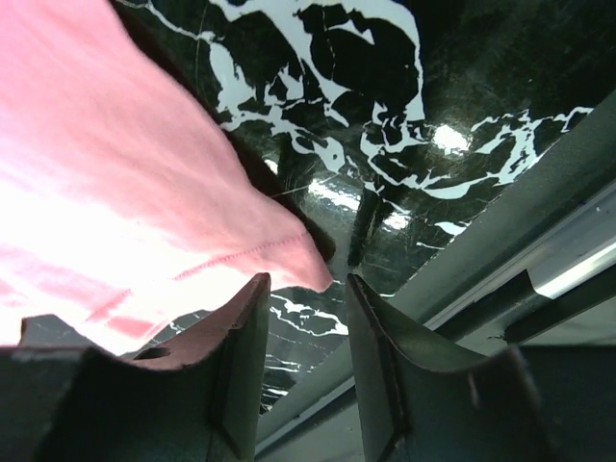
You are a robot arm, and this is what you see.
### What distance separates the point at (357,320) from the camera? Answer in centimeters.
11.9 cm.

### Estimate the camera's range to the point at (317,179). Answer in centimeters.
12.3 cm.

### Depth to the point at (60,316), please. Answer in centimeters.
18.7 cm.

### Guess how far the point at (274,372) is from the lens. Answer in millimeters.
239 mm.

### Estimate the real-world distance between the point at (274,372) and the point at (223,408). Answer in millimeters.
175 mm.

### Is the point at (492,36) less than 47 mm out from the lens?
No.

